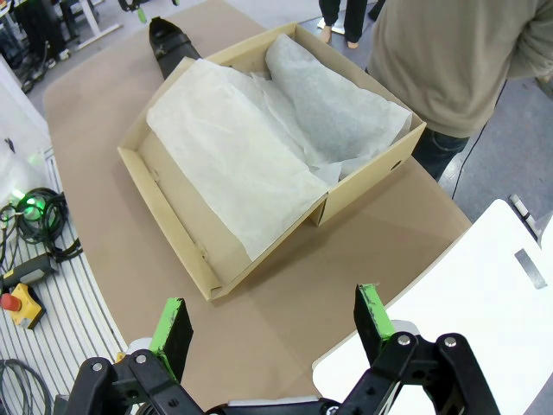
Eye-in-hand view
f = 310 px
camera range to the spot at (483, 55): 36.0 centimetres.
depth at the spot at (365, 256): 45.2 centimetres.
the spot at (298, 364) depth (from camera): 39.6 centimetres.
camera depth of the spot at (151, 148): 54.0 centimetres.
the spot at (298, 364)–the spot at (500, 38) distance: 56.5 centimetres.
